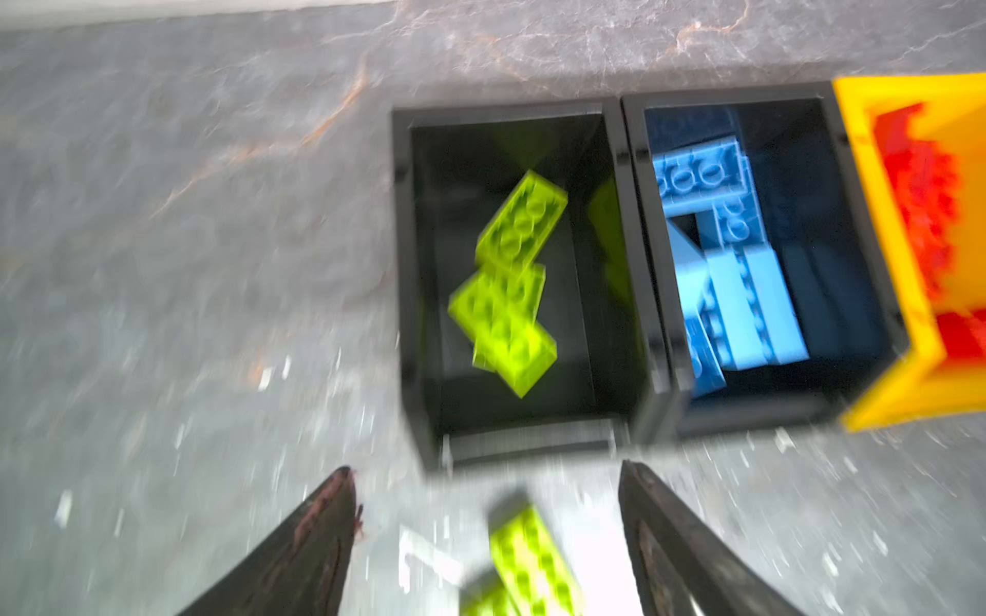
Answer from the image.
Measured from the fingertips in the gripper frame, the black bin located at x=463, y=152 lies 1 cm to the left, 7 cm up and 15 cm forward.
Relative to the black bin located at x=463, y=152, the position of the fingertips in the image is lower.
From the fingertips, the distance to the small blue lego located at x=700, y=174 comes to 22 cm.
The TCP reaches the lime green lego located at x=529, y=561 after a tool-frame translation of 2 cm to the right, 12 cm down and 5 cm forward.
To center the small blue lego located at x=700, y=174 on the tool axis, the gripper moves 13 cm to the right and 5 cm up.
